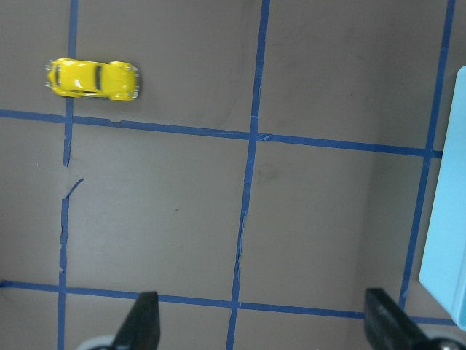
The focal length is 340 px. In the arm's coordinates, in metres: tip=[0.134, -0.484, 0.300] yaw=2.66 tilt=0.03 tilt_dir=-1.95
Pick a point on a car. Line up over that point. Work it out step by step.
Car: pixel (71, 78)
Going straight down, the gripper lands at: (244, 202)
Error right in the picture ≈ -0.213 m
Error up in the picture ≈ 0.165 m
Picture right, in the arm's axes = (cos(yaw), sin(yaw)) = (cos(2.66), sin(2.66)) = (-0.886, 0.463)
Picture up, in the arm's axes = (-sin(yaw), cos(yaw)) = (-0.463, -0.886)
Move = error right * picture right + error up * picture up = -0.213 * (-0.886, 0.463) + 0.165 * (-0.463, -0.886) = (0.112, -0.245) m
New position = tip + move = (0.134, -0.484) + (0.112, -0.245) = (0.246, -0.729) m
Distance to move = sqrt(0.112^2 + (-0.245)^2) = 0.269 m
Lined up already (within 0.02 m)? 0.269 >= 0.02, so no
